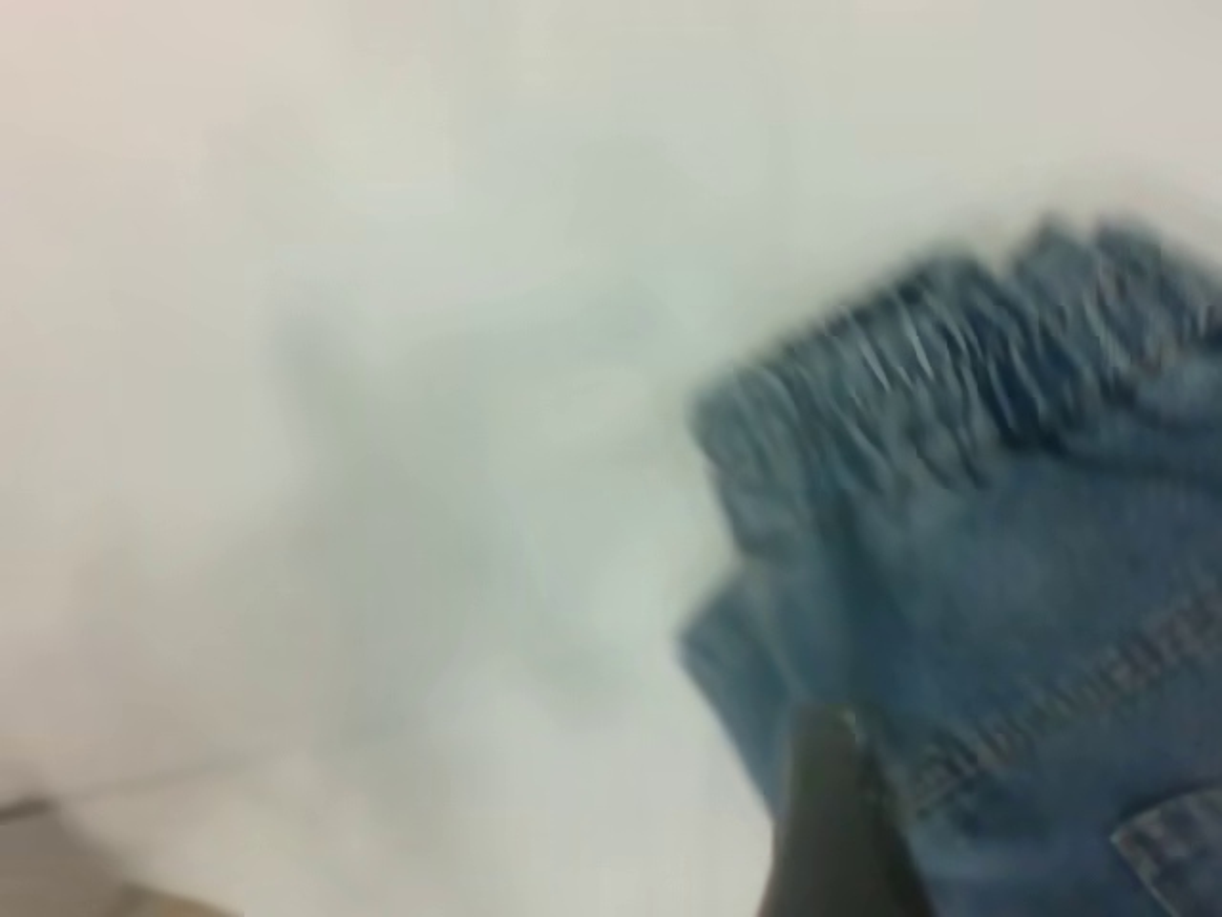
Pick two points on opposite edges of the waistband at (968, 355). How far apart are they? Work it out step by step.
Real size ≈ 14.6 cm
Edge pixels: (719, 481), (1171, 254)
Size in pixels = √((1171 - 719)² + (481 - 254)²) = 506 px
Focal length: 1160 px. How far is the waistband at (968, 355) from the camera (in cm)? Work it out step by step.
Distance = focal length · real size / size in pixels = 1160 · 14.6 / 506 = 33.5 cm
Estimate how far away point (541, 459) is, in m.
0.393
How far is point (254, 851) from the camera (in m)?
0.425
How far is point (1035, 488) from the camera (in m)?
0.341
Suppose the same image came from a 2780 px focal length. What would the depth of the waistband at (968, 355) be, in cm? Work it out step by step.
Distance = focal length · real size / size in pixels = 2780 · 14.6 / 506 = 80.2 cm
